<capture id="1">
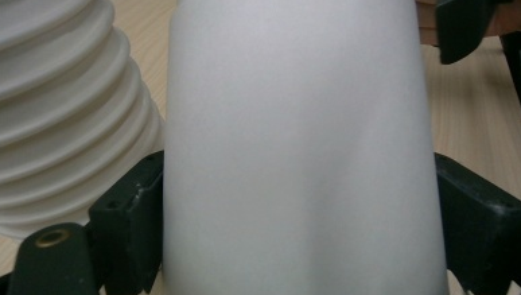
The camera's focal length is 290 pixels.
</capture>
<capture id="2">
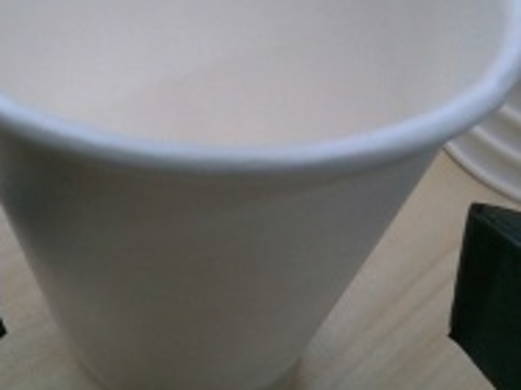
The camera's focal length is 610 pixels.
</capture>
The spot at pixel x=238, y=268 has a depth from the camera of 81 mm.
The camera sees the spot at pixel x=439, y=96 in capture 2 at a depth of 85 mm.
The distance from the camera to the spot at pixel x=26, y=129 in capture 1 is 88 mm.
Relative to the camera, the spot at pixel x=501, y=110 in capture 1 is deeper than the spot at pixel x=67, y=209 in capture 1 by 114 mm.
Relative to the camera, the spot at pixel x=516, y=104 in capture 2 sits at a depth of 184 mm.
